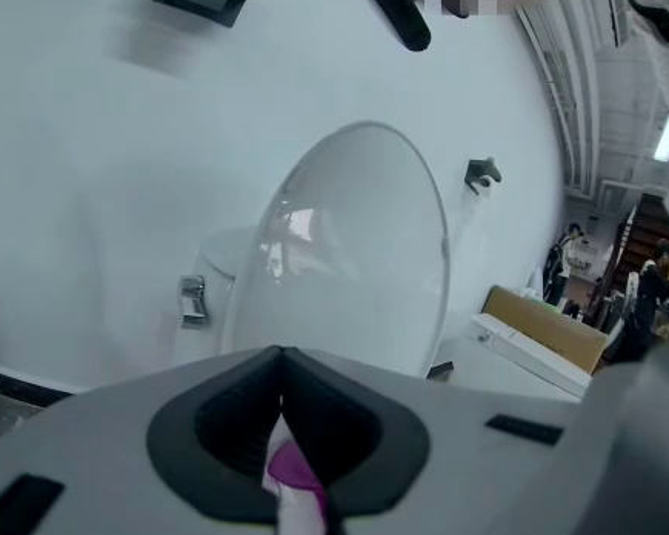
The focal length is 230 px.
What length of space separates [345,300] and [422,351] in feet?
0.687

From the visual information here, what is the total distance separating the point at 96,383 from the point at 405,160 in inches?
31.52

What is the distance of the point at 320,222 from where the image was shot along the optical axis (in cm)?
22.4

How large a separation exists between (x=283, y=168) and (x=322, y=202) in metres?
0.287

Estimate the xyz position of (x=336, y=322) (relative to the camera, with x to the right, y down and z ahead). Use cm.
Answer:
(0.3, 6.0, 26.0)

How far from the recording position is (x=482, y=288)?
142.2 cm

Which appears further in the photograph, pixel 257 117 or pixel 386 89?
pixel 386 89

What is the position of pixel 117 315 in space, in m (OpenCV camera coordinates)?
(-0.440, 0.119, 0.351)

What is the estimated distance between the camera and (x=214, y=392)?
0.216ft

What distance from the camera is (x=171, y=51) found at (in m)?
0.241

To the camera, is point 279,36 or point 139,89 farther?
point 279,36

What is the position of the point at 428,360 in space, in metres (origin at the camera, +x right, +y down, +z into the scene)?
(0.163, 0.159, 0.395)

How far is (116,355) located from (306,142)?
2.169 ft

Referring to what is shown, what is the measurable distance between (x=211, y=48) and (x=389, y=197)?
43.0 centimetres

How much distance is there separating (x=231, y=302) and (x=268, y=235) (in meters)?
0.064

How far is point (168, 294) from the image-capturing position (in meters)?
0.402

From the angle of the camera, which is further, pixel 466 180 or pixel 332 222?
pixel 466 180

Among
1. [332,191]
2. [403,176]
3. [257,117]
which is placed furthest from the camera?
[257,117]

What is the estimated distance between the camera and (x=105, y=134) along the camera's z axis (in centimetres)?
23.4

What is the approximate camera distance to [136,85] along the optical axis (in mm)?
231

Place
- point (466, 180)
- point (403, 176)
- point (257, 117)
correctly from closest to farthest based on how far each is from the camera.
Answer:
point (403, 176) < point (257, 117) < point (466, 180)

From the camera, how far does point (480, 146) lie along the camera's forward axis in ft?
2.991

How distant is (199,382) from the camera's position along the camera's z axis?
7.1cm
